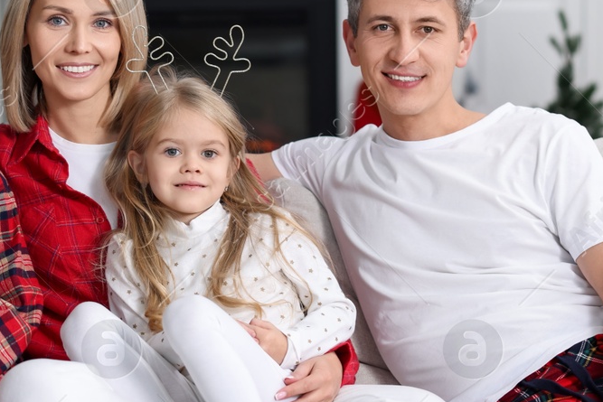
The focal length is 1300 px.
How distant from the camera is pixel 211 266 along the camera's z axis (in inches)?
67.9

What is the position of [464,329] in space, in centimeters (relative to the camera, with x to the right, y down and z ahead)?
(22, 17, 172)

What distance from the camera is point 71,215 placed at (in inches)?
70.3

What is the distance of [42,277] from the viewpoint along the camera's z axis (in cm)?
178

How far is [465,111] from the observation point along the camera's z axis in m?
1.86

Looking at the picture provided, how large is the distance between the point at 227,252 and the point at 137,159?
0.18 metres

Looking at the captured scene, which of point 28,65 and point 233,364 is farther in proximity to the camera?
point 28,65

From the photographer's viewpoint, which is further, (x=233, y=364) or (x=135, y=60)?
(x=135, y=60)

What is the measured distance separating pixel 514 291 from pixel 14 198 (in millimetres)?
691

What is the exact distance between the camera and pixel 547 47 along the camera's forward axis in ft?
14.5

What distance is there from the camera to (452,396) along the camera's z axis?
1.72m

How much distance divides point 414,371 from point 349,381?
0.09 meters

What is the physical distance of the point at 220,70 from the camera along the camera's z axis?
4.20 metres

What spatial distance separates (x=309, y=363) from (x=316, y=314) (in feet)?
0.22

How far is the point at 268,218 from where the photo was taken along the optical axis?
1.79 meters

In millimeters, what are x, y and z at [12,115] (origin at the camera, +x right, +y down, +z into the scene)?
(-408, -121, 1823)

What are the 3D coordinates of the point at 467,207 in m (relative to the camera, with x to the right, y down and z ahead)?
(0.23, 0.01, 1.76)

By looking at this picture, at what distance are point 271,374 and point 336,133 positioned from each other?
274 cm

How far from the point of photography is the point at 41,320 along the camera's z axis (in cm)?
176

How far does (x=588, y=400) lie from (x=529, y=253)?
210 millimetres
